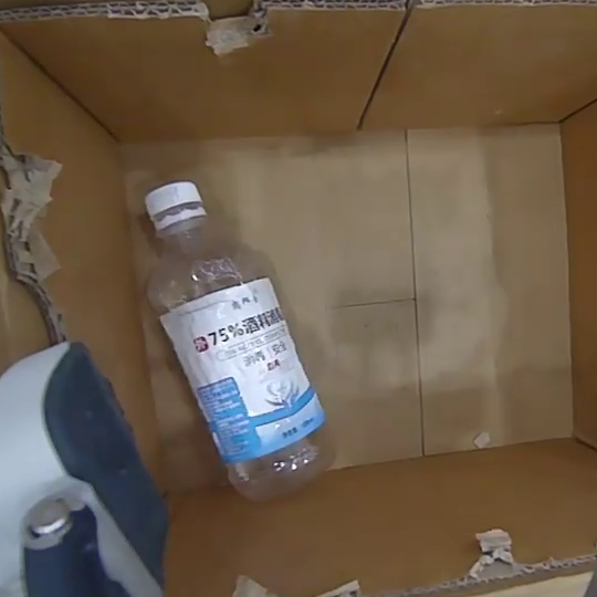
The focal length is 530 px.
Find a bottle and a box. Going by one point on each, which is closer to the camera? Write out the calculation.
Bottle: pixel (210, 293), depth ≈ 27.5 cm
Box: pixel (465, 13), depth ≈ 20.8 cm
Comparison: 20.8 < 27.5
Closer to the camera: box
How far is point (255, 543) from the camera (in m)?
0.27
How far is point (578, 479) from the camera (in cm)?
31.8
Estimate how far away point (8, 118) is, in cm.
18.6
